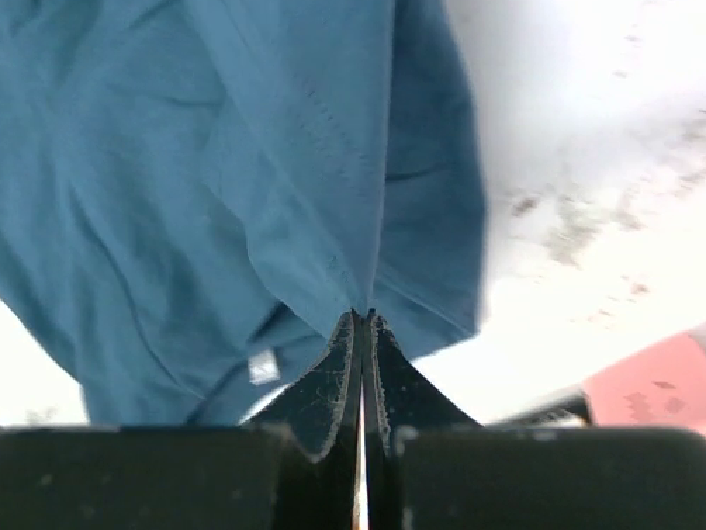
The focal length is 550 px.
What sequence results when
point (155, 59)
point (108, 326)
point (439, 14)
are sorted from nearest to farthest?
point (439, 14) → point (155, 59) → point (108, 326)

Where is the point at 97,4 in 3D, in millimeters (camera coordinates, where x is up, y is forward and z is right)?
(110, 232, -108)

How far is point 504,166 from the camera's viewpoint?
250 mm

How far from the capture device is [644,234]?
0.255 m

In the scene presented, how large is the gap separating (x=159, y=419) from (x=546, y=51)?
0.270 meters

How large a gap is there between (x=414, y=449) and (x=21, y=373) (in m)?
0.380

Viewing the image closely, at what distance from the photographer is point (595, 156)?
0.794ft

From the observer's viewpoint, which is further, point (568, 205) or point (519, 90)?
point (568, 205)

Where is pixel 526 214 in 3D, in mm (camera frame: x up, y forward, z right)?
(24, 258, 83)

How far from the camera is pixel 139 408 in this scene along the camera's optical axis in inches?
12.20

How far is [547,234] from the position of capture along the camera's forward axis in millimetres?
262

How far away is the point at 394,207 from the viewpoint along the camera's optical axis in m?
0.252

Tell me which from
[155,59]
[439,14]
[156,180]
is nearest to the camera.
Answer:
[439,14]

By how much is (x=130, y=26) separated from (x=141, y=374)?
0.581 feet

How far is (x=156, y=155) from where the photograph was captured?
0.263 metres

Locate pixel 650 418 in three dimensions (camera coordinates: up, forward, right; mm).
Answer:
(-70, 246, 135)

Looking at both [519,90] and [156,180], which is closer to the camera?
[519,90]

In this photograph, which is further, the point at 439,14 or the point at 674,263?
the point at 674,263

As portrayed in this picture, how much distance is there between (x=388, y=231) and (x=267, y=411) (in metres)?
0.175

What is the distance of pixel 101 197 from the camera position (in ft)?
0.902

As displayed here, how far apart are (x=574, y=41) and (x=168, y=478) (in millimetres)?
240

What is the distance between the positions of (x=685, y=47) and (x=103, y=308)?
305 millimetres

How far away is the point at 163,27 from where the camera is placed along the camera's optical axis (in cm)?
23.3
